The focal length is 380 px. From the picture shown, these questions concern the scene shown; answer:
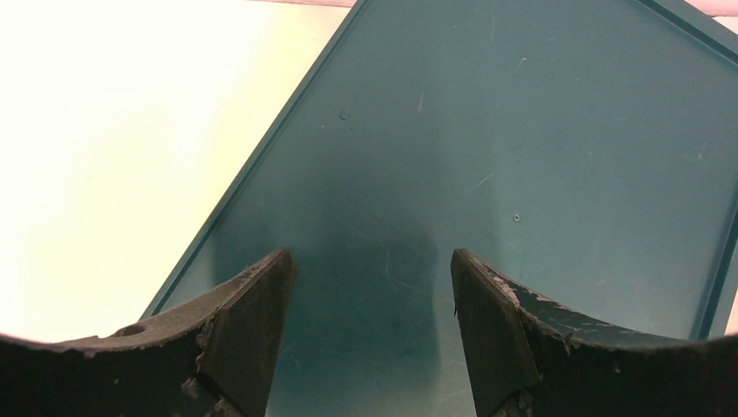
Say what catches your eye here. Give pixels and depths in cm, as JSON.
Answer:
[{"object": "teal box lid", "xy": [487, 148], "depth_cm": 20.1}]

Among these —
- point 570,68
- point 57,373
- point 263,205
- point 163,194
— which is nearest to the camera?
point 57,373

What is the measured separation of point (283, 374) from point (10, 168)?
0.273 m

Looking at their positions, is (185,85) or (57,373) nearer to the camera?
(57,373)

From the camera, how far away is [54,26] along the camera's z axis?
29.6 centimetres

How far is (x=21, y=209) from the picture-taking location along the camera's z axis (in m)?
0.272

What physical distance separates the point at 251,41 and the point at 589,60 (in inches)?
10.06

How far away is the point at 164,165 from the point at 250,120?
0.075 meters

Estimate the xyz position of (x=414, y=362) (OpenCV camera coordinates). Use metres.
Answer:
(0.019, 0.072, 0.176)

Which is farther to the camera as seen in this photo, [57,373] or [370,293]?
[370,293]

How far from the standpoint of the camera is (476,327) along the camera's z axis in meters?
0.114

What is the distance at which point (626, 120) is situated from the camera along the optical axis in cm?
21.6

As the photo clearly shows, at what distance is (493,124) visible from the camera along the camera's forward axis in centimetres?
20.4

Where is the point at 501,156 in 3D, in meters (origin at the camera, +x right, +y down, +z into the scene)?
(0.068, -0.028, 0.201)

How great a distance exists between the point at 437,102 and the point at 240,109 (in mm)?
178

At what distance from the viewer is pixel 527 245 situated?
19.6 cm

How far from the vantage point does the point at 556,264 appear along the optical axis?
197mm

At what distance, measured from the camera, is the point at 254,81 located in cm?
31.0
